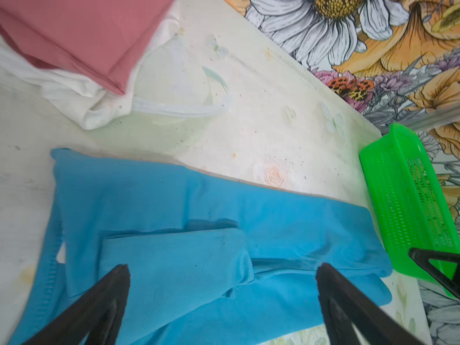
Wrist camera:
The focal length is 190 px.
- fingertip distance (the blue cloth at x=224, y=247): 12 cm.
